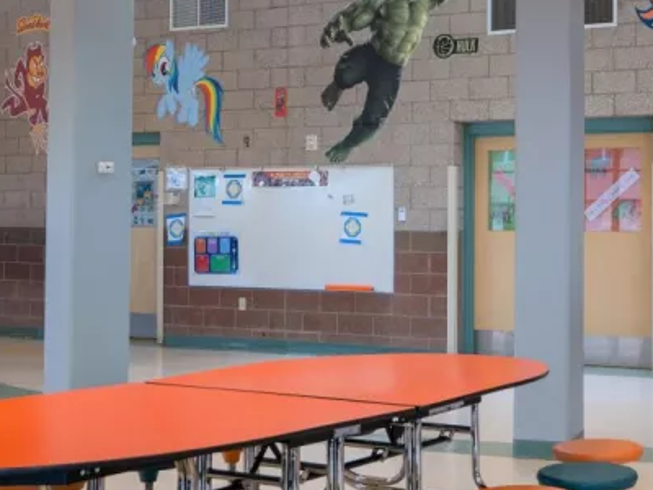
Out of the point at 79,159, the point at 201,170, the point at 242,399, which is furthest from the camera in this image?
the point at 201,170

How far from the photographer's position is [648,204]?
31.9 feet

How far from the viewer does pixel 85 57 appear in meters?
7.44

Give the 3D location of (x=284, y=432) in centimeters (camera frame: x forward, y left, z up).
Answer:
(304, 10, -45)

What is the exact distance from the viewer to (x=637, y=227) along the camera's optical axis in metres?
9.80

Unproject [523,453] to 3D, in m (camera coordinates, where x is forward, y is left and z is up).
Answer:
(6.19, -0.97, -1.03)

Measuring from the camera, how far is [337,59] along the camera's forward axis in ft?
36.0

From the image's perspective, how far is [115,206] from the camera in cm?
756

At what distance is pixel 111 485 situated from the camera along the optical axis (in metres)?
5.52

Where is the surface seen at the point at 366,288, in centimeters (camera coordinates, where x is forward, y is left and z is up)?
(1097, -36, -37)

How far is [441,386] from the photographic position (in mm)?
3975

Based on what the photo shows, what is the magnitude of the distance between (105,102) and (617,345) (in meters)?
4.63

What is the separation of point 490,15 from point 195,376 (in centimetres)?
662

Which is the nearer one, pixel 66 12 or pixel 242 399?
pixel 242 399

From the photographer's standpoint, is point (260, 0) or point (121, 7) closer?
point (121, 7)

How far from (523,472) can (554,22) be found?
2243mm

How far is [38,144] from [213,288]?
2401mm

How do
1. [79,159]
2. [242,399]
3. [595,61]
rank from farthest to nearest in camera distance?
[595,61]
[79,159]
[242,399]

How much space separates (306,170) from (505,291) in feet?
6.99

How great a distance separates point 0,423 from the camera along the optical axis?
3216mm

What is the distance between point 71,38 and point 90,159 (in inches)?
27.7

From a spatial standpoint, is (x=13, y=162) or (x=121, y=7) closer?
(x=121, y=7)

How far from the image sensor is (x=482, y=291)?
10512mm
